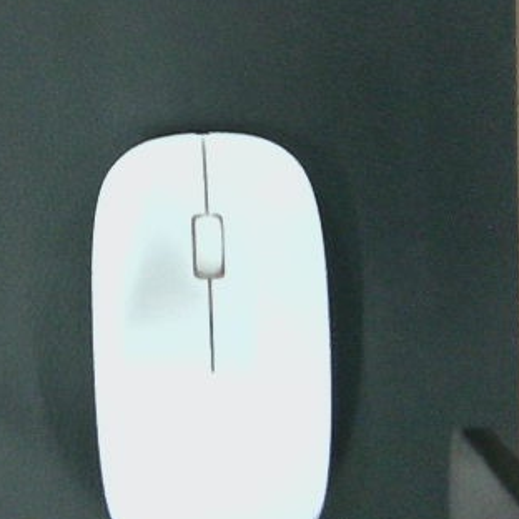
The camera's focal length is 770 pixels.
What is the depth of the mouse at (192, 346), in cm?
18.9
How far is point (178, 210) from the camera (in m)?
0.187
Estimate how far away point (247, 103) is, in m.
0.204
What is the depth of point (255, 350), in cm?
18.7
